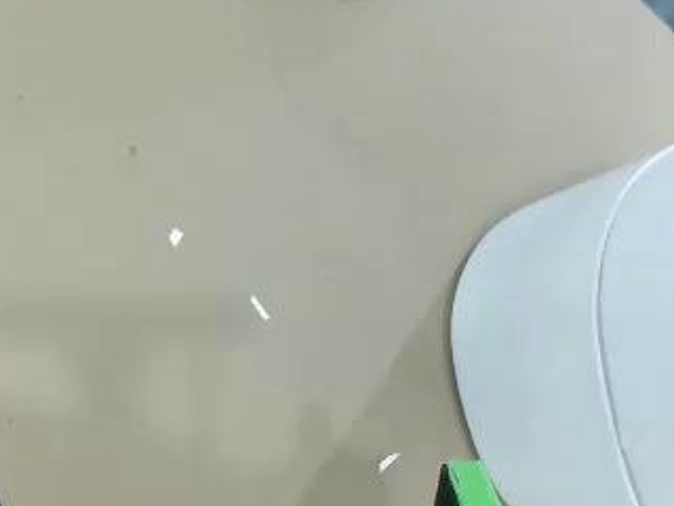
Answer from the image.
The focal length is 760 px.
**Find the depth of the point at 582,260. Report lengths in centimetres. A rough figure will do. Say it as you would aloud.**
Twenty centimetres.

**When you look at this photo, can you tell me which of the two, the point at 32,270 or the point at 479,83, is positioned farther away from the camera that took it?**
The point at 479,83.

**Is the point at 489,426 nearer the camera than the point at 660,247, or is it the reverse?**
The point at 660,247.

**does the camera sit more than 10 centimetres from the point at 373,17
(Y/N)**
Y.

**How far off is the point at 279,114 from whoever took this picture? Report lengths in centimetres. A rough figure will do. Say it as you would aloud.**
Twenty-seven centimetres.

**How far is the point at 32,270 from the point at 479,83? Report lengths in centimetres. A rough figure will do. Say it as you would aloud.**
Eighteen centimetres.

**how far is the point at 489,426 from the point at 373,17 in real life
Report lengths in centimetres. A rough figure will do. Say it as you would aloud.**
Sixteen centimetres.

